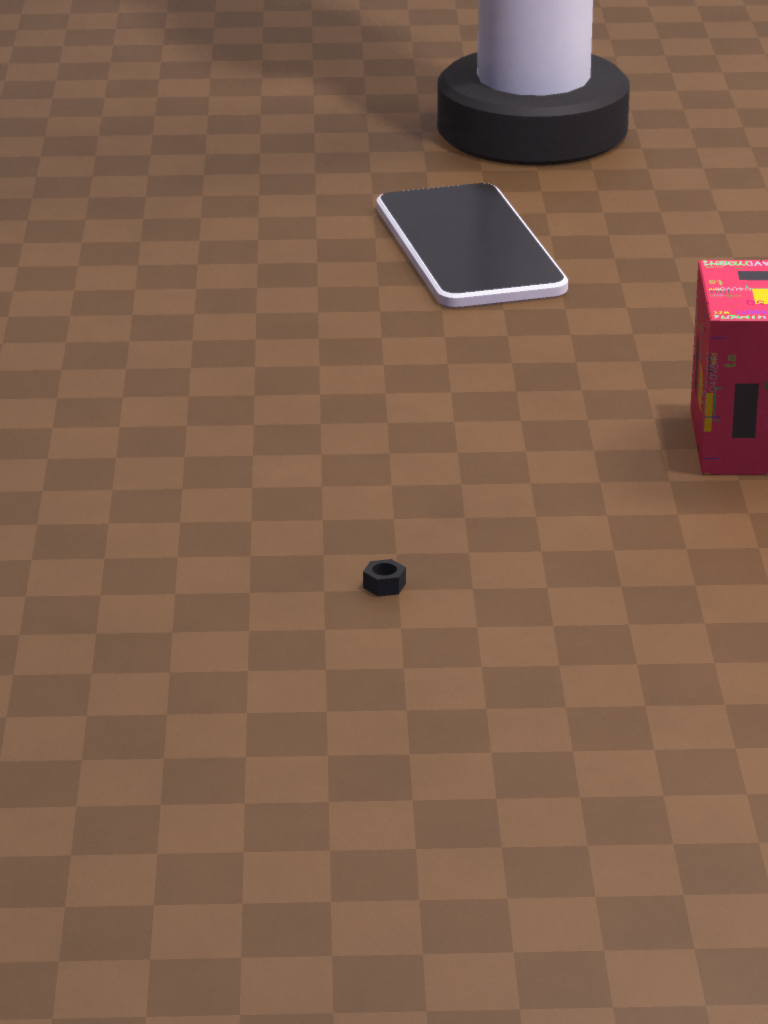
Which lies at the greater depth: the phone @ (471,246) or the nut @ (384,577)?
phone
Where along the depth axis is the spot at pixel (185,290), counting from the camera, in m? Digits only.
1.50
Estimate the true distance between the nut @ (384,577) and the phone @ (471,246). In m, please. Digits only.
0.35
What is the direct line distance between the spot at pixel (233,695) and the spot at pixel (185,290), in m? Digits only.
0.40
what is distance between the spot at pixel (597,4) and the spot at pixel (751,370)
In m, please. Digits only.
0.67
